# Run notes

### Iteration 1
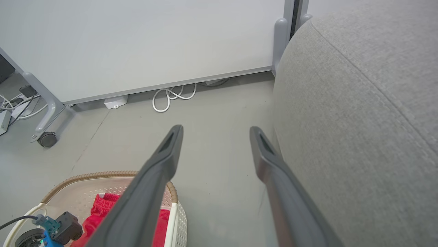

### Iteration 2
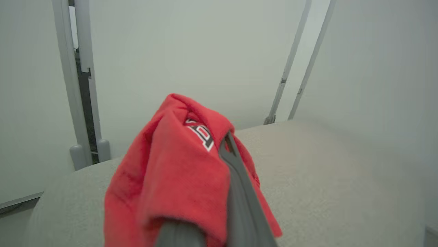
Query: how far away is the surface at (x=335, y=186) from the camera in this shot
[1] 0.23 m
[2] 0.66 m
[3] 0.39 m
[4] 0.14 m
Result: 3
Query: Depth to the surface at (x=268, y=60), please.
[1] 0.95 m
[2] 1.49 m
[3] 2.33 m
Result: 1
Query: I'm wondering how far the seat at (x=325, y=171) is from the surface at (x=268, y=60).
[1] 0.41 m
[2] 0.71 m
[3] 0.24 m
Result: 2
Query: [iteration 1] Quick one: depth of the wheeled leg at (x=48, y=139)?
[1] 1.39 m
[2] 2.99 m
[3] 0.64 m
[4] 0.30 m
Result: 3
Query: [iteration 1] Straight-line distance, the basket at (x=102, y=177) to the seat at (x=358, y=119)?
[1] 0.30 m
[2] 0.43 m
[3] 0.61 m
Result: 2
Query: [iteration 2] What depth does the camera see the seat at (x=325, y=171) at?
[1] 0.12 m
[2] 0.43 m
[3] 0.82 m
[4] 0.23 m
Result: 2
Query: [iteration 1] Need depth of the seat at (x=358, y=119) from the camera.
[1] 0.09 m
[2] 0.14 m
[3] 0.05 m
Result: 2
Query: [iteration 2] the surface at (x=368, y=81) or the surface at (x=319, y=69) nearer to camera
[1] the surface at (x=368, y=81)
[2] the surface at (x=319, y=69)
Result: 1
